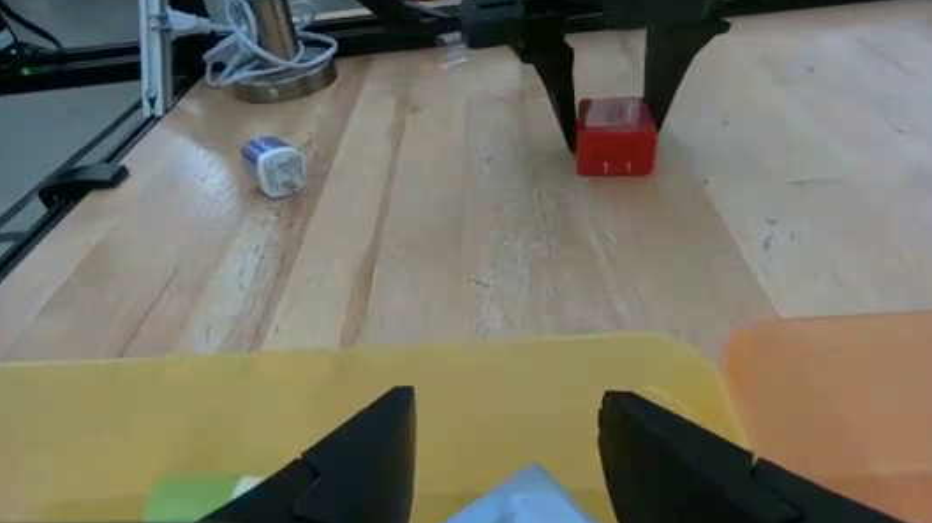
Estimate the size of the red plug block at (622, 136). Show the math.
Physical span ≈ 4.5 cm
Endpoints: (576, 136), (656, 136)
Span in the image = 656 - 576 = 80 px
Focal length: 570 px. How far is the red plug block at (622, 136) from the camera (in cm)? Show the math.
Depth = focal length × physical span / span in the image = 570 × 4.5 / 80 = 32.1 cm
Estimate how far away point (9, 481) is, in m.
0.201
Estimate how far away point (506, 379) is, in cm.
16.9
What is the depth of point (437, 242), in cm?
31.5
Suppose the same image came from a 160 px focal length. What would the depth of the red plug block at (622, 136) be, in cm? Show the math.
Depth = focal length × physical span / span in the image = 160 × 4.5 / 80 = 9.0 cm
